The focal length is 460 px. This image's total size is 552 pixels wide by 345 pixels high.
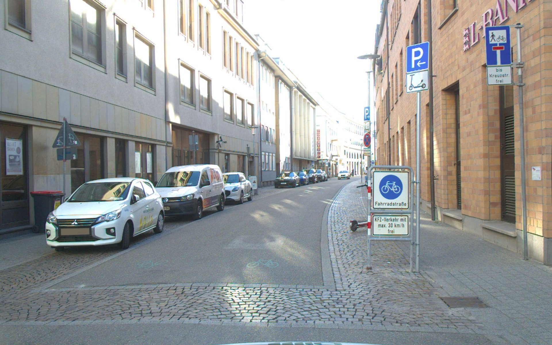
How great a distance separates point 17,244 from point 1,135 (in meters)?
2.66

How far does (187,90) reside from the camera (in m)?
25.9

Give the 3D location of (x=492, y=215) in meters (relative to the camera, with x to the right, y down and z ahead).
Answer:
(4.51, 0.94, 9.88)

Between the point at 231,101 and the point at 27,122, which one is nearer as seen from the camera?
the point at 27,122

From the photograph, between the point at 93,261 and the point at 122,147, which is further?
the point at 122,147

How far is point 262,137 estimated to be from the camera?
44.2 m

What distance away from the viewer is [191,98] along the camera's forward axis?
87.1 feet

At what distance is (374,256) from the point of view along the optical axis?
842 centimetres

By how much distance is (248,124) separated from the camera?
39.0m

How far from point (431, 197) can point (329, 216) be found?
11.7ft

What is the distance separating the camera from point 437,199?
1406 cm

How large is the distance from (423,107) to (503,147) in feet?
23.2

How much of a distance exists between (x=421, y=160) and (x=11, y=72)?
569 inches

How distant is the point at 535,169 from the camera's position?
25.3ft

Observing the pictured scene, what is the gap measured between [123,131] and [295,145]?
149ft

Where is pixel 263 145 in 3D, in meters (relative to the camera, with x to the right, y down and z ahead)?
(-1.59, -2.14, 43.85)

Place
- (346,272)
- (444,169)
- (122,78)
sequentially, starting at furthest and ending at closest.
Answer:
(122,78)
(444,169)
(346,272)

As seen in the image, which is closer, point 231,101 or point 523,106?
point 523,106

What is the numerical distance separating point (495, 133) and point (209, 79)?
71.5 ft

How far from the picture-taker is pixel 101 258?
366 inches

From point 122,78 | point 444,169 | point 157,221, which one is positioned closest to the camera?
point 157,221

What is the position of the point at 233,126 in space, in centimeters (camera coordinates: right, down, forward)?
(-349, -311, 3477)

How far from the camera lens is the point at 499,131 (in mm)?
9851
